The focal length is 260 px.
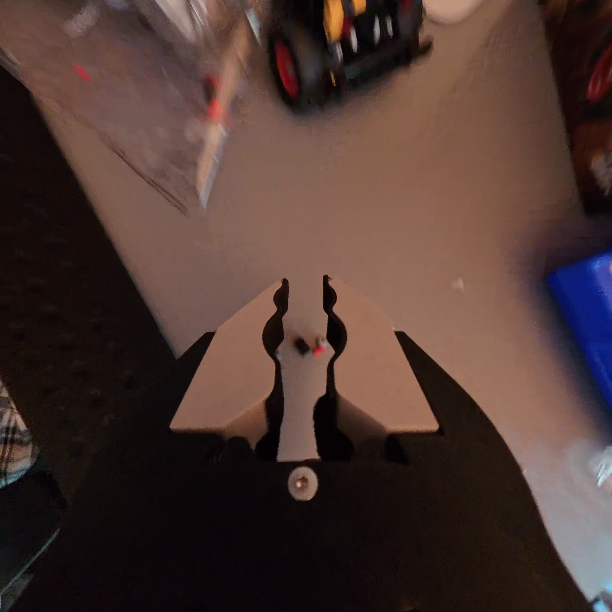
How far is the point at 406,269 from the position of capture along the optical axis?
22.3 centimetres

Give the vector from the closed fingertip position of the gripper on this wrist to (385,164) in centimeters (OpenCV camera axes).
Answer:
(7.0, -11.1, 7.7)

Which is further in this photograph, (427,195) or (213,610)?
(427,195)

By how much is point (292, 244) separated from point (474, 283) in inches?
6.46

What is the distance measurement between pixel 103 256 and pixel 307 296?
0.505ft

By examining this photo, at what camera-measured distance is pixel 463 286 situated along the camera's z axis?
227 millimetres

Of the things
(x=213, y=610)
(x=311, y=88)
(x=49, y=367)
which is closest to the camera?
(x=213, y=610)

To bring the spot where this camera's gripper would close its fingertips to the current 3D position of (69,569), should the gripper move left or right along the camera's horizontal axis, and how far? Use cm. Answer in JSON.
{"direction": "left", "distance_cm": 3.9}

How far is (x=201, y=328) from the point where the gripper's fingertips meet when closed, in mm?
102

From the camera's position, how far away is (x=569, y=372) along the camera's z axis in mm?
228

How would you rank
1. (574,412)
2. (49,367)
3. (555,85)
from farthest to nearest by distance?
(555,85), (574,412), (49,367)

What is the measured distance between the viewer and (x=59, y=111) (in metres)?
0.205

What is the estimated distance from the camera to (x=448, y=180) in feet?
0.768

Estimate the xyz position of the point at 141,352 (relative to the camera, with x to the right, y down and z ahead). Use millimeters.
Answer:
(-116, 33, 181)

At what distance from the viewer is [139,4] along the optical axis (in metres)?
0.190

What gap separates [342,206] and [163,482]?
0.218 meters

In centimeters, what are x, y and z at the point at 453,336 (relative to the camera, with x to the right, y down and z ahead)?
(12.7, 2.6, 22.2)

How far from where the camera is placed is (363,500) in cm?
4.7

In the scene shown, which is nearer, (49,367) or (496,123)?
(49,367)

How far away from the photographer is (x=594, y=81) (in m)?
0.224

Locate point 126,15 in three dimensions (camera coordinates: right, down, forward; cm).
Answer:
(-15.1, -24.5, 21.6)

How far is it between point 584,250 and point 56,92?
0.476 m

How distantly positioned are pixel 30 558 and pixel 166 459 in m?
0.375

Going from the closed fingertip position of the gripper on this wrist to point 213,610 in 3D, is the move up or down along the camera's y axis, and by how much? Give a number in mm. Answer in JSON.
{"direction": "down", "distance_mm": 58}

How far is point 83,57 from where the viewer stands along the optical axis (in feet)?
0.689

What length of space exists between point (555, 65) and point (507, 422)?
13.60 inches

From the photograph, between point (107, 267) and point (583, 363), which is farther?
point (583, 363)
